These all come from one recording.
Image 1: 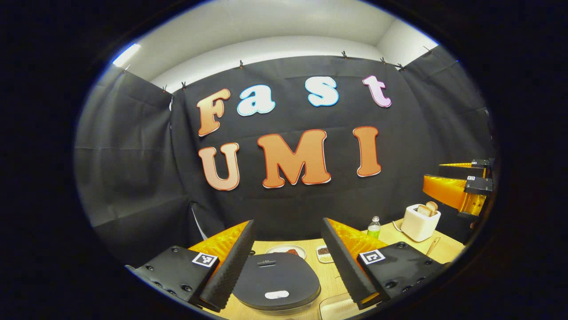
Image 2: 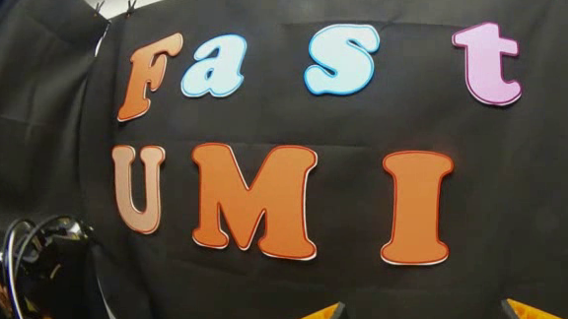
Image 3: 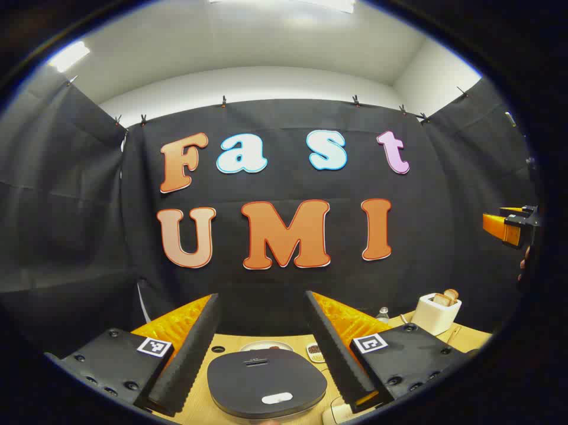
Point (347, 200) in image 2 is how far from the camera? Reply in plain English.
By my estimate, point (347, 200) in image 2 is 743 mm from the camera.
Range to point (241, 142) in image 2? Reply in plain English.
The camera's distance to point (241, 142) in image 2 comes out to 862 mm.
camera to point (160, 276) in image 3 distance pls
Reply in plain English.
From the lens, point (160, 276) in image 3 is about 693 mm away.
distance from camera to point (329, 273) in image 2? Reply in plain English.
Measured from the camera, point (329, 273) in image 2 is 730 mm away.
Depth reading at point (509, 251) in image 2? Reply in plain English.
The camera depth at point (509, 251) in image 2 is 586 mm.
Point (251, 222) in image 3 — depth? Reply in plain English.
From where the picture was taken, point (251, 222) in image 3 is about 657 mm away.
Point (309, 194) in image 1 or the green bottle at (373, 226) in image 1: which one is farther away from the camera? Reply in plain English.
In terms of distance to the camera, between point (309, 194) in image 1 and the green bottle at (373, 226) in image 1 the larger belongs to point (309, 194) in image 1.
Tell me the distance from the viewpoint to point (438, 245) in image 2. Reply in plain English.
The distance between the lens and point (438, 245) in image 2 is 652 mm.
